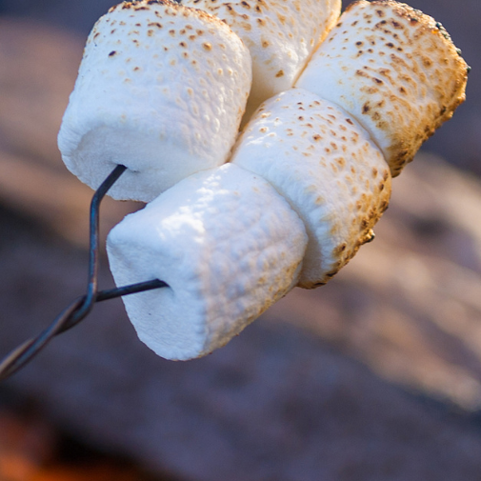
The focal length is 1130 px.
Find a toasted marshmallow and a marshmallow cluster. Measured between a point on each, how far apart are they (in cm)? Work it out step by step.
Toasted marshmallow: at (155, 97), depth ≈ 17.3 cm
Marshmallow cluster: at (251, 136), depth ≈ 18.2 cm
Difference in the image plane ≈ 1.5 cm
Depth difference = 18.2 − 17.3 = 0.9 cm
Straight-line distance = √(difference in the image plane² + depth difference²) = √(1.5² + 0.9²) = 1.7 cm
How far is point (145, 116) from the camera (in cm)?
17.3
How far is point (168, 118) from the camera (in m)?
0.173
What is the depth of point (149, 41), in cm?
17.6
